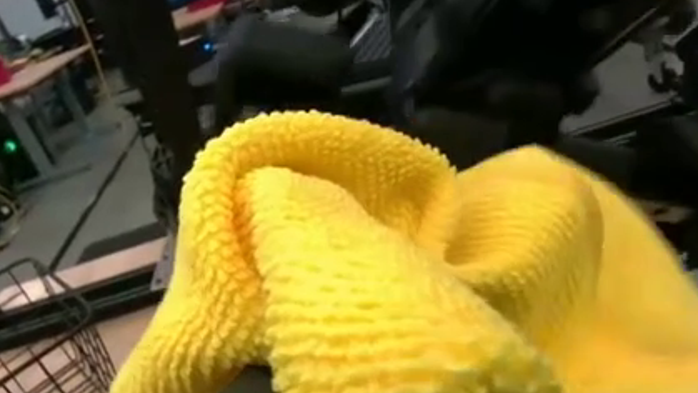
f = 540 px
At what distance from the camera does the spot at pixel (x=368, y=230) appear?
0.080 metres

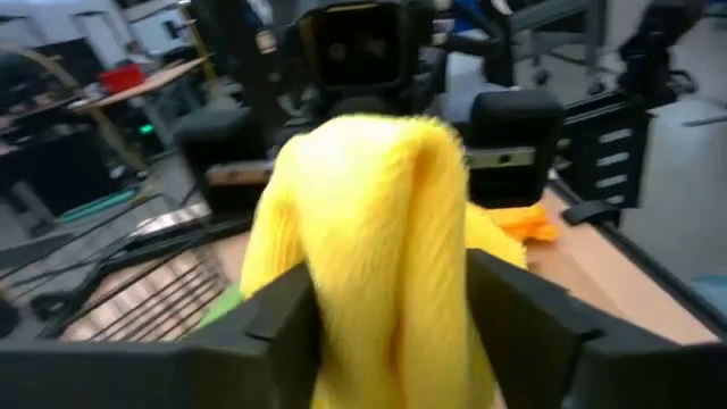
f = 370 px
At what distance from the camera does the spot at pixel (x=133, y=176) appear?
3.881 metres

